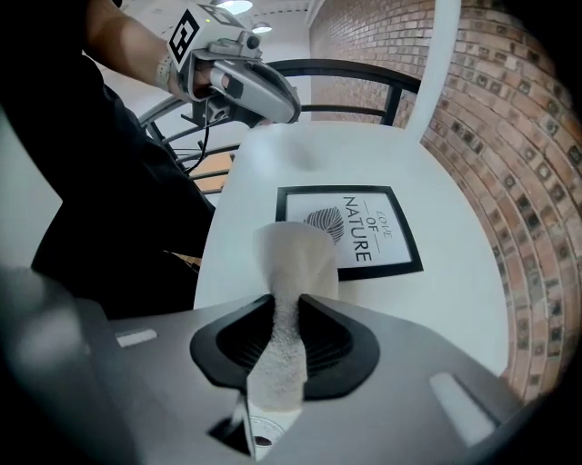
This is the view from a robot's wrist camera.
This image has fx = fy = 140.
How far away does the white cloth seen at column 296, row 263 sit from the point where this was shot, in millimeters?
121 mm

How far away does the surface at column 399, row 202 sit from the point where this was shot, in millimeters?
204 mm

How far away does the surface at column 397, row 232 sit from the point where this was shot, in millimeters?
176 mm

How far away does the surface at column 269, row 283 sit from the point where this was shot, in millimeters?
113 mm

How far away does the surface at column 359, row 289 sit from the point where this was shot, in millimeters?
147 mm

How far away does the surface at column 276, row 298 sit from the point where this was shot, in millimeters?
105 mm

